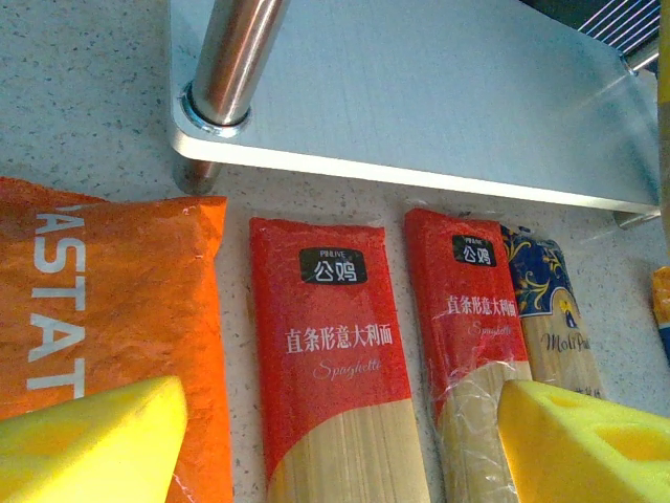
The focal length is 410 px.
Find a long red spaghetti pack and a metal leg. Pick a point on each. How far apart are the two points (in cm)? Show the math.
Long red spaghetti pack: at (340, 435), depth: about 19.5 cm
Metal leg: at (243, 28), depth: about 13.7 cm
Difference across the image: about 16.7 cm
Depth difference = 19.5 - 13.7 = 5.8 cm
Distance = sqrt(difference across the image^2 + depth difference^2) = sqrt(16.7^2 + 5.8^2) = 17.7 cm
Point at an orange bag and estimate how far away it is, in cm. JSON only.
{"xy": [110, 303], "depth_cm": 14.7}
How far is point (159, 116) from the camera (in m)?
0.238
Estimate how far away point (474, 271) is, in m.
0.272
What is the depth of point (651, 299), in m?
0.426
